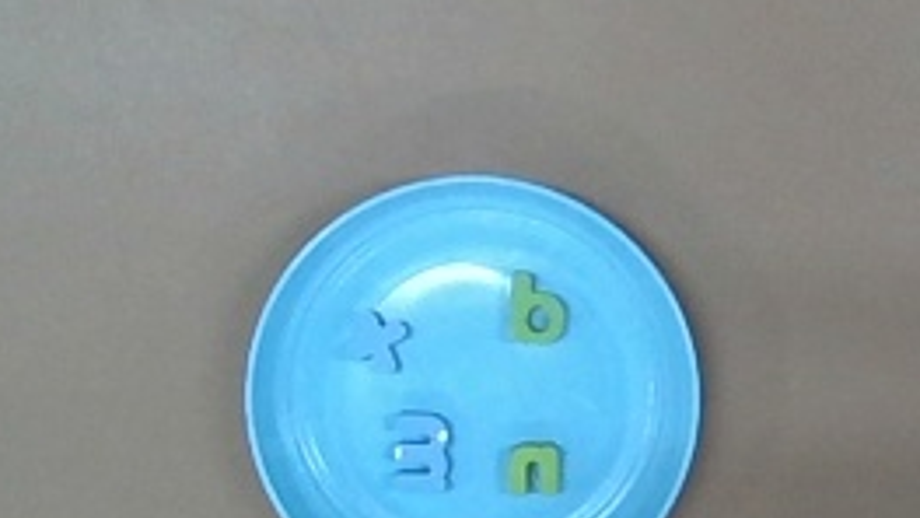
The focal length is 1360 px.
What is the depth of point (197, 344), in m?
0.615
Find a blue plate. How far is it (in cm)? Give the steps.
Pixel: (470, 400)
Edges: (246, 397), (697, 397)
Apparent span = 697 - 246 = 451 px
True span: about 19.9 cm
Depth = focal length * true span / apparent span = 1360 * 19.9 / 451 = 60.0 cm
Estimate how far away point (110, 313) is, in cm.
61.1
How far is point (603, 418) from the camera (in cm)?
62.2
